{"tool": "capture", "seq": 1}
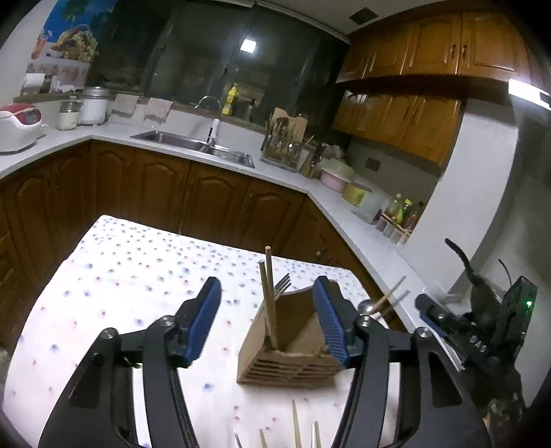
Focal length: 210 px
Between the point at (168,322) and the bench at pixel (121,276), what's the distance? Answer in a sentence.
The 3D distance between the point at (168,322) and the bench at pixel (121,276) comes to 14 inches.
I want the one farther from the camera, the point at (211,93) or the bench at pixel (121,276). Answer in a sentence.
Of the point at (211,93) and the bench at pixel (121,276), the one sitting further away is the point at (211,93).
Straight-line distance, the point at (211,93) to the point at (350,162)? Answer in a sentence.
The direct distance between the point at (211,93) and the point at (350,162) works out to 54 inches.
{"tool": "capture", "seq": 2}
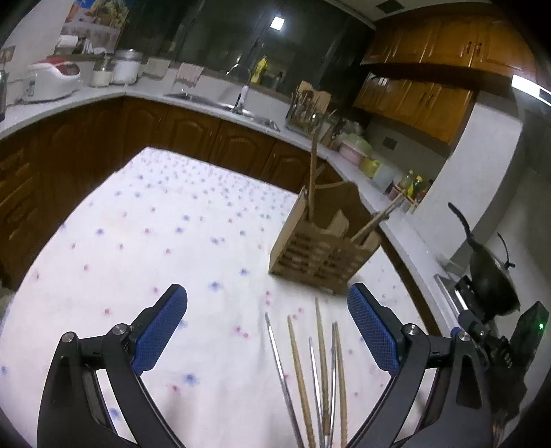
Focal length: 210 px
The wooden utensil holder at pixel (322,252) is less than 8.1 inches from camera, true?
No.
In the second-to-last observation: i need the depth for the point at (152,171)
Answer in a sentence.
The range from the camera to the point at (152,171) is 42 inches.
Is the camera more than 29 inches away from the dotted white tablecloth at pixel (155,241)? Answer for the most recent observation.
No.
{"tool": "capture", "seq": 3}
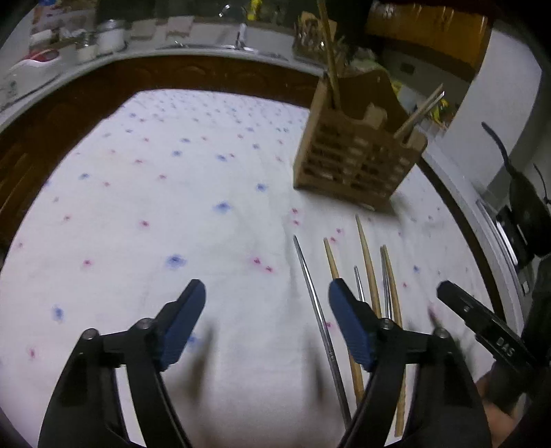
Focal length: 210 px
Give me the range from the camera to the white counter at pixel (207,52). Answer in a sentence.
The image puts the white counter at pixel (207,52) at a depth of 33 inches.
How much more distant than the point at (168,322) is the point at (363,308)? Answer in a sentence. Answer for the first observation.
From the viewpoint, the point at (363,308) is farther than the point at (168,322) by approximately 8 inches.
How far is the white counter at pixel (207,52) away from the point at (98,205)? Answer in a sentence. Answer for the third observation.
The 3D distance between the white counter at pixel (207,52) and the point at (98,205) comes to 45 inches.
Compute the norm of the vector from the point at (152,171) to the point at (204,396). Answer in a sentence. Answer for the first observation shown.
As the crow flies, the point at (152,171) to the point at (204,396) is 46 inches.
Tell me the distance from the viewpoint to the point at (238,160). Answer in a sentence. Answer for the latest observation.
The estimated depth of the point at (238,160) from the camera is 11 inches.
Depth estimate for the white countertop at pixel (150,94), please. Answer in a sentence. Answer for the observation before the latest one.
The depth of the white countertop at pixel (150,94) is 40 inches.
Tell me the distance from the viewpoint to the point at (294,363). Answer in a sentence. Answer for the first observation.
As far as I can tell, the point at (294,363) is 9 inches from the camera.
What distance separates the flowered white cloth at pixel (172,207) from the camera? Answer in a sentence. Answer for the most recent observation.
The estimated depth of the flowered white cloth at pixel (172,207) from the camera is 8 inches.
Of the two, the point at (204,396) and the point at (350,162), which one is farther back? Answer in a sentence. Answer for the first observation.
Out of the point at (204,396) and the point at (350,162), the one further from the camera is the point at (350,162).
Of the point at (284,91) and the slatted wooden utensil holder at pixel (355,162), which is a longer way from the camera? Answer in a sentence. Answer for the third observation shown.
Looking at the point at (284,91) and the slatted wooden utensil holder at pixel (355,162), the one further back is the point at (284,91).
